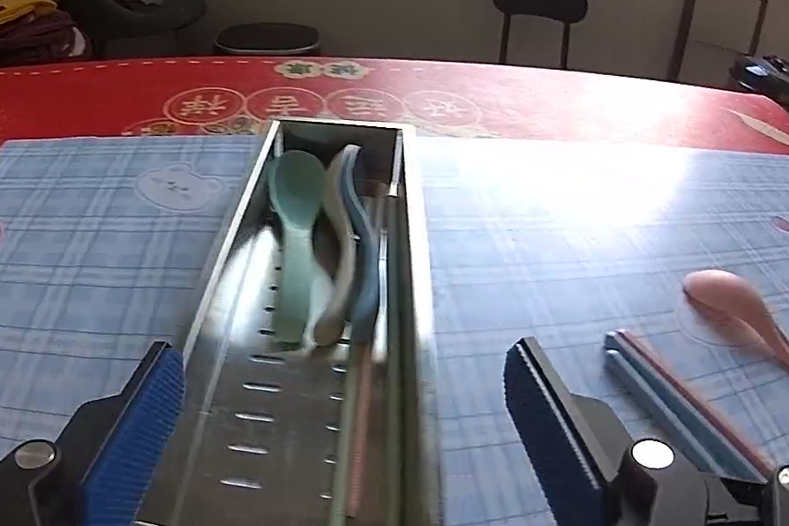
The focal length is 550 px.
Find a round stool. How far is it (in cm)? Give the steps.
Pixel: (249, 36)
Endpoints: (216, 39), (319, 39)
Size in the image = 319 - 216 = 103 px
Physical size ≈ 22.4 cm
Depth = focal length * physical size / size in the image = 550 * 22.4 / 103 = 119.6 cm
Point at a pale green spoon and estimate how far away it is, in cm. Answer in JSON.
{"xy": [298, 176], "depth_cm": 33.8}
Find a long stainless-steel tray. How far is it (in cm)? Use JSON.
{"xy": [239, 498], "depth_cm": 17.7}
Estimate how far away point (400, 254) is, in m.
0.276
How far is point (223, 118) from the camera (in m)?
0.454
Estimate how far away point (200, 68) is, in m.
0.559
